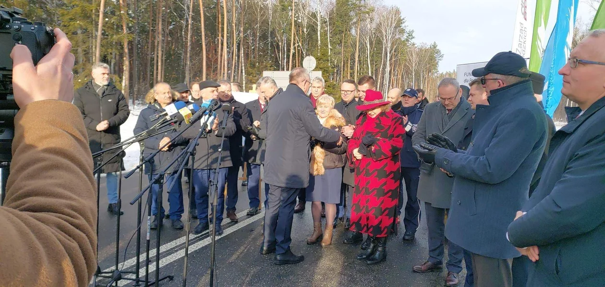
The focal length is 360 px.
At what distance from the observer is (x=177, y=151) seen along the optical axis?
5.05 m

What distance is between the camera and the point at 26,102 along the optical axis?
85cm

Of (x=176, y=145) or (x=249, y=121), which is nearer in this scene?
(x=176, y=145)

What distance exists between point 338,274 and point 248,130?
9.41 feet

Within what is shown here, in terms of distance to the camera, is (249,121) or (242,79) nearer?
(249,121)

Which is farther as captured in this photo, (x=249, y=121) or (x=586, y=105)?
(x=249, y=121)

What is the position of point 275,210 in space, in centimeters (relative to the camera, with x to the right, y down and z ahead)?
(-32, 80, 432)

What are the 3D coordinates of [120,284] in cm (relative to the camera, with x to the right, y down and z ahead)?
(-175, 136, 349)

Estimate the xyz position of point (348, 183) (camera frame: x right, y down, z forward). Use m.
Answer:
(0.67, 0.57, 5.27)

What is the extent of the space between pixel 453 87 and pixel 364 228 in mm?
1928

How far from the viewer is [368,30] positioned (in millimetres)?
49656

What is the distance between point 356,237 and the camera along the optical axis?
16.3 feet

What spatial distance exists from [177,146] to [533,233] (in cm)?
434

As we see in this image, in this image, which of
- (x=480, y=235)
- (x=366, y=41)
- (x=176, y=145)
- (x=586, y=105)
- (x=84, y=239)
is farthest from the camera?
(x=366, y=41)

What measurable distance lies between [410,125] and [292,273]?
3048mm

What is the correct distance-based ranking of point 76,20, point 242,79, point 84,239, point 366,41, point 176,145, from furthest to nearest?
1. point 366,41
2. point 242,79
3. point 76,20
4. point 176,145
5. point 84,239

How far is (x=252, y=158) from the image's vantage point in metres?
6.11

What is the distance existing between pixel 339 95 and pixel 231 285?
94.7 feet

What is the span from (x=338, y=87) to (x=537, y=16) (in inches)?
1110

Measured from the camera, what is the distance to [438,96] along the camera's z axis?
442 cm

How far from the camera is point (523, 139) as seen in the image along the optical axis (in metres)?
2.40

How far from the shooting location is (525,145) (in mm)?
2404

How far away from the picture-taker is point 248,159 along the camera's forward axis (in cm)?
616
